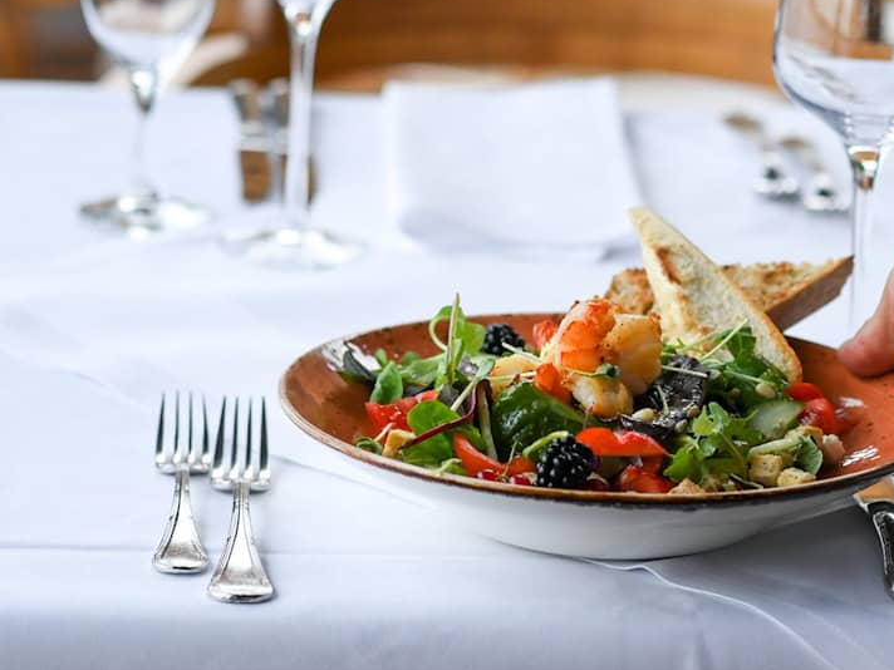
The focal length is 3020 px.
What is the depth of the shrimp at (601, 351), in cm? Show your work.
Edge pixels: (540, 356), (661, 356)
True size ~ 5.4 cm
Size in pixels = 661 - 540 = 121 px
Depth = focal length * true size / size in pixels = 3020 * 5.4 / 121 = 134.8 cm
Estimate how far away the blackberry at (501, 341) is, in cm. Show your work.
Edge pixels: (481, 347), (527, 347)
True size ~ 2.2 cm
Size in pixels = 527 - 481 = 46 px
Depth = focal length * true size / size in pixels = 3020 * 2.2 / 46 = 144.4 cm
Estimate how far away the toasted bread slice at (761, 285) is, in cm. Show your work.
Edge pixels: (604, 294), (846, 282)
True size ~ 12.2 cm
Size in pixels = sqrt((846 - 604)**2 + (294 - 282)**2) = 242 px
Depth = focal length * true size / size in pixels = 3020 * 12.2 / 242 = 152.2 cm
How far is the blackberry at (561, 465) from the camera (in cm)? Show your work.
Edge pixels: (536, 463), (595, 463)
True size ~ 2.5 cm
Size in pixels = 595 - 536 = 59 px
Depth = focal length * true size / size in pixels = 3020 * 2.5 / 59 = 128.0 cm
